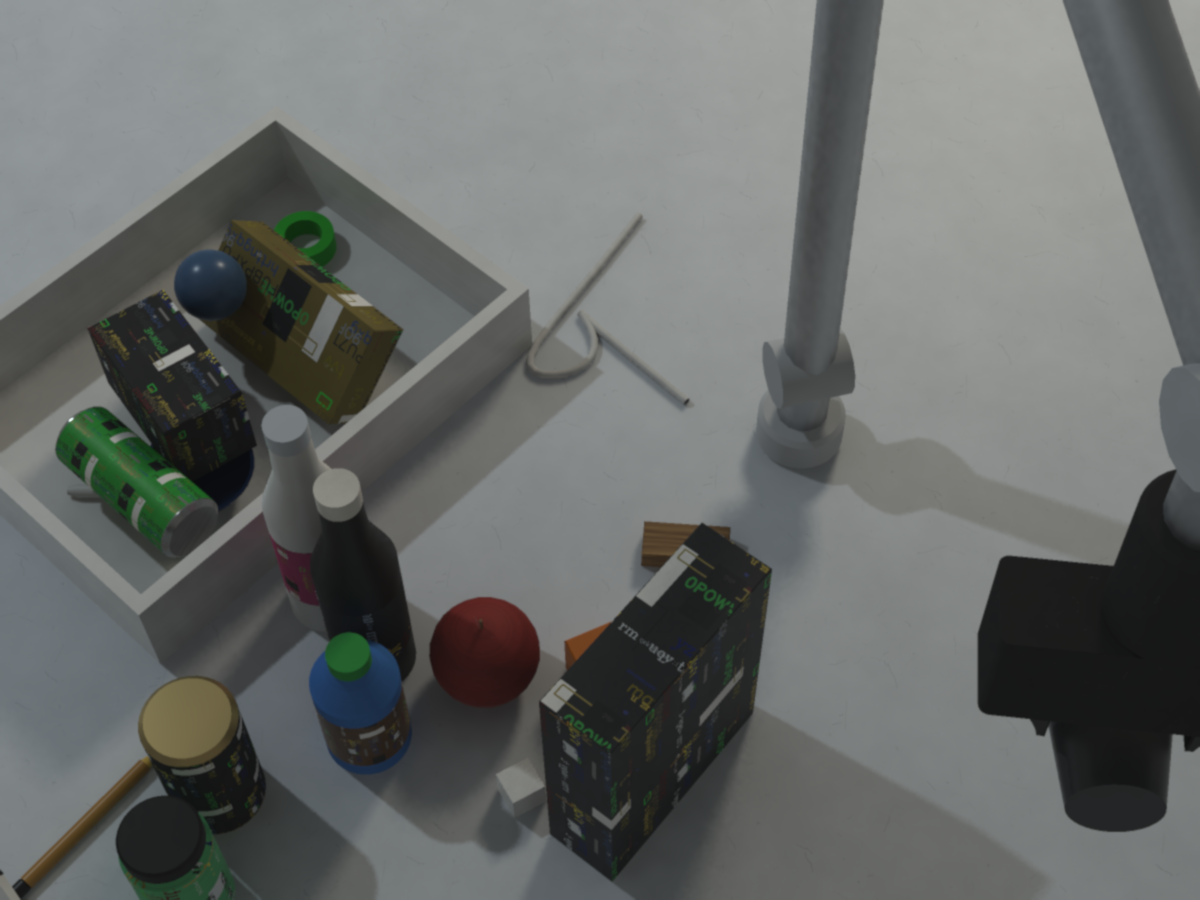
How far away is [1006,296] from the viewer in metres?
1.56

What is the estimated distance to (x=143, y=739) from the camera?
3.973 ft

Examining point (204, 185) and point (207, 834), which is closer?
point (207, 834)

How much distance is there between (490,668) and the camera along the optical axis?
1300 millimetres

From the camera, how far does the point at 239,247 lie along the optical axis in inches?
58.82

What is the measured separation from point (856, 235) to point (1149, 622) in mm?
816

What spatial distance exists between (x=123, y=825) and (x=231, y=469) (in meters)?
0.36

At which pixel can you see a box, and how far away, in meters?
[173,386], 1.395 meters

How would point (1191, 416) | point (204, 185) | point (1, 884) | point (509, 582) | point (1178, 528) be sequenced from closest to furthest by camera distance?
point (1191, 416) < point (1178, 528) < point (1, 884) < point (509, 582) < point (204, 185)

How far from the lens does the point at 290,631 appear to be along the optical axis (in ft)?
4.56

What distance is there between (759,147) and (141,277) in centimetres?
55.3

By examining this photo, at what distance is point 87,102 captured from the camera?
170.0 cm

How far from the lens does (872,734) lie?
1.34 m

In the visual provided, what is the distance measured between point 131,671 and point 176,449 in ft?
0.55

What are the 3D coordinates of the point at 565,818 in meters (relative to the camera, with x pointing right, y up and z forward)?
(-0.023, -0.249, 1.249)

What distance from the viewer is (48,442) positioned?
1485 mm

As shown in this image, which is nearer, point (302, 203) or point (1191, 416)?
point (1191, 416)

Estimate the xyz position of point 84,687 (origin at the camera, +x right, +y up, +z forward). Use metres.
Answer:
(-0.380, -0.175, 1.366)
